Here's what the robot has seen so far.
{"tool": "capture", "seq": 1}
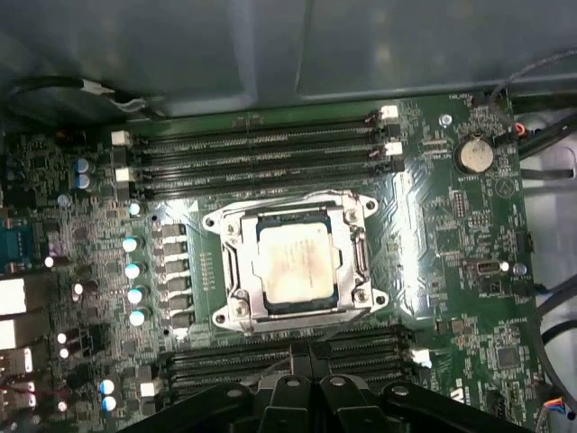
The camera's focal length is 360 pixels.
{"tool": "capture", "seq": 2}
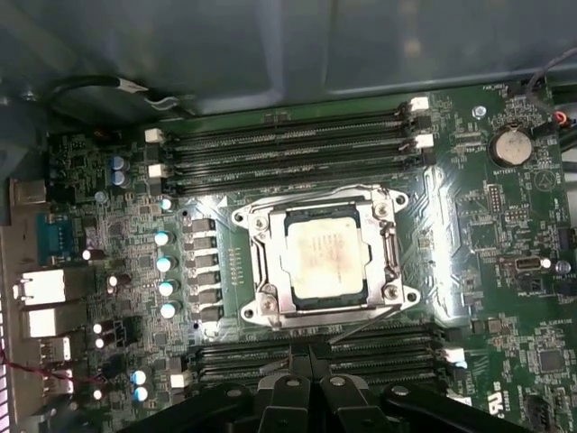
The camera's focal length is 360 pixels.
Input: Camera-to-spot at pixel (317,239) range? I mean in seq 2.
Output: about 20.0 centimetres
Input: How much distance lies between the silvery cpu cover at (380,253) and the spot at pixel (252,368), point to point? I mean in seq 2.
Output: about 9.8 centimetres
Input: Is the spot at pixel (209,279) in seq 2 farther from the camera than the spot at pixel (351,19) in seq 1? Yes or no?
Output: yes
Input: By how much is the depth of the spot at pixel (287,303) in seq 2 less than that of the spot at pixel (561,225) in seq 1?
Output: 3.1 centimetres
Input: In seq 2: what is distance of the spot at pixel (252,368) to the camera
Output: about 20.4 centimetres
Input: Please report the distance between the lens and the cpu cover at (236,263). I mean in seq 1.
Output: about 20.3 centimetres
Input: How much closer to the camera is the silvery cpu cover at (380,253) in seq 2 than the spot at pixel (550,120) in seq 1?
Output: 3.4 centimetres
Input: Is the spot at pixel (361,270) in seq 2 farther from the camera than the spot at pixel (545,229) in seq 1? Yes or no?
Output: no
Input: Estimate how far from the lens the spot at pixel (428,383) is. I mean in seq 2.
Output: about 19.7 centimetres
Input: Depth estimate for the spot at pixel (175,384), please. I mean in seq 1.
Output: about 20.1 centimetres
